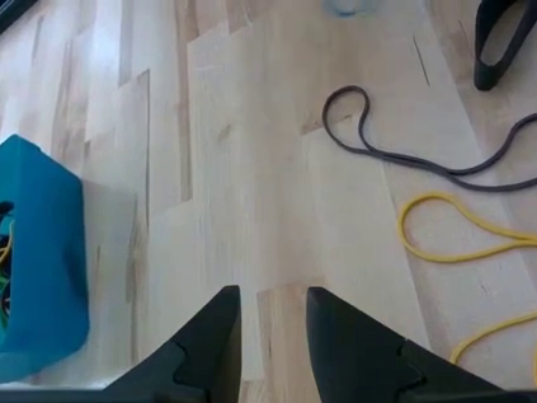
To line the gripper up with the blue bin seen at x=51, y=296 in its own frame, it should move 146mm to the left and 90mm down.
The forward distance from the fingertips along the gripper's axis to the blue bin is 167mm.
